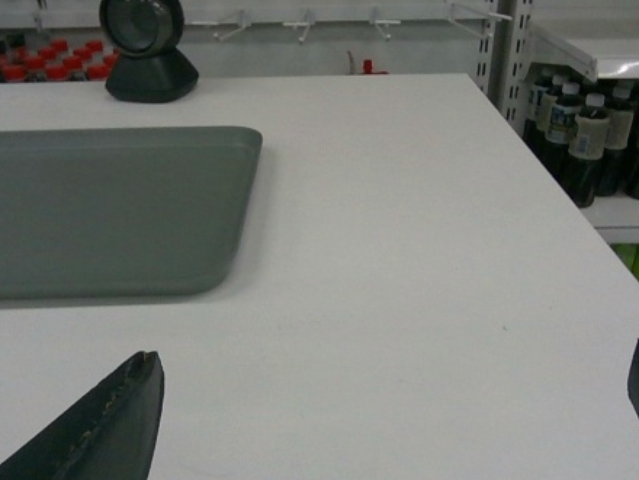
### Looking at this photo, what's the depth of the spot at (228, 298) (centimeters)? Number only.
35.7

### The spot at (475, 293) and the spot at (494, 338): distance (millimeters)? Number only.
42

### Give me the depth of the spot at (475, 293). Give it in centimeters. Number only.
35.5

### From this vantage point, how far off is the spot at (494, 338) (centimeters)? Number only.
31.9

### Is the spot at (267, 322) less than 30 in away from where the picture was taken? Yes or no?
Yes.

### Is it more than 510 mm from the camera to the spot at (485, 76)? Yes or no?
Yes.

